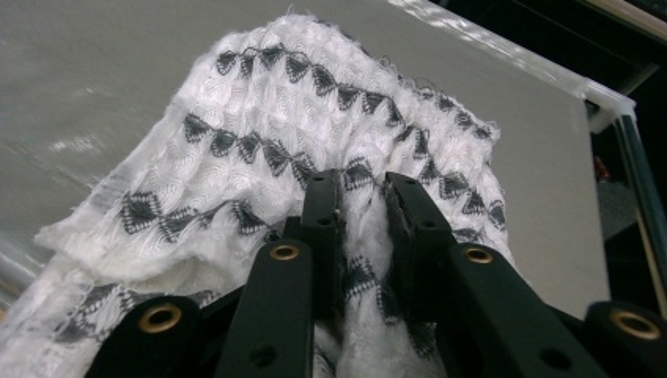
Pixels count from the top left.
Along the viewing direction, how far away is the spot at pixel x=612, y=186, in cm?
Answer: 172.5 cm
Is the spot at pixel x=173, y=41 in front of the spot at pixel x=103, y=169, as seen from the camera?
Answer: No
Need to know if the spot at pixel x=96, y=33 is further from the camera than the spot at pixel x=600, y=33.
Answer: No
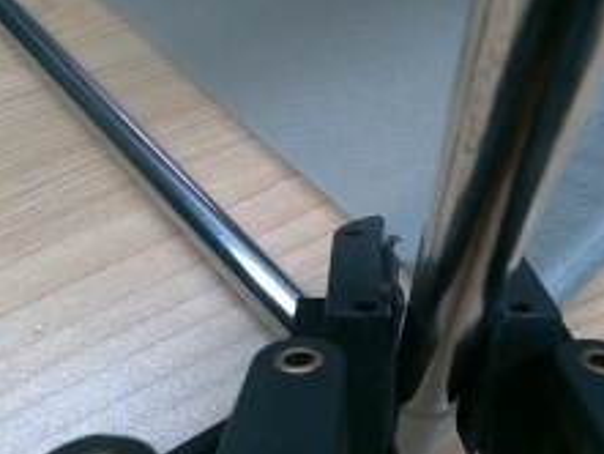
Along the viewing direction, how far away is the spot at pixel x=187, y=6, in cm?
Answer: 19.0 cm
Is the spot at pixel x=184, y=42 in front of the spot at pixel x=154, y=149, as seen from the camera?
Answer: No
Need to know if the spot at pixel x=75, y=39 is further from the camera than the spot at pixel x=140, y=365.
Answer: Yes
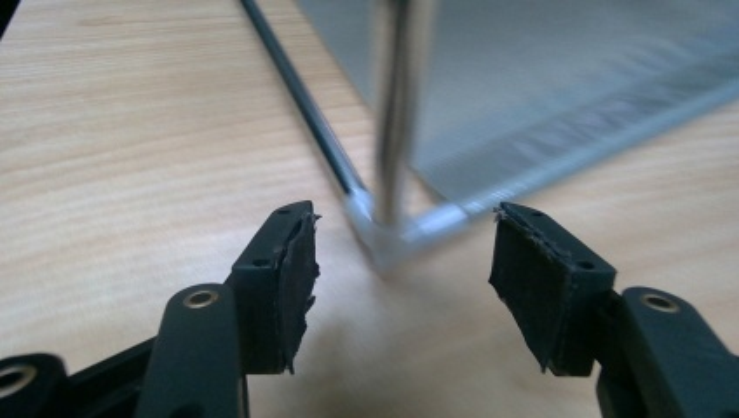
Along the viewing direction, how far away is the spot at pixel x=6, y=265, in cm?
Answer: 13.1 cm
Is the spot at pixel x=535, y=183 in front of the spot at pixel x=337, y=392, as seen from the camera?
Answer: No
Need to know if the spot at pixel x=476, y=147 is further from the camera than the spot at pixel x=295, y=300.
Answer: Yes
